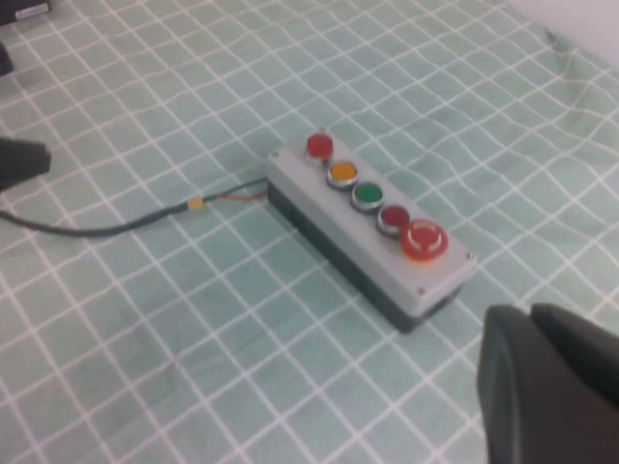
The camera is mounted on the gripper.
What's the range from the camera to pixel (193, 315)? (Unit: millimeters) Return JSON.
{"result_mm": 513}
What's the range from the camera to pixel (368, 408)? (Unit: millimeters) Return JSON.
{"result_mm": 473}
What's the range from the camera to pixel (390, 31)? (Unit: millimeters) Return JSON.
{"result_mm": 790}
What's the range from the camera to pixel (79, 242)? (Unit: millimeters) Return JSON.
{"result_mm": 554}
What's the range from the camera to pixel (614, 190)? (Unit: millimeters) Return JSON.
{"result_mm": 633}
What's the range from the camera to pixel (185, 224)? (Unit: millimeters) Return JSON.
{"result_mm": 573}
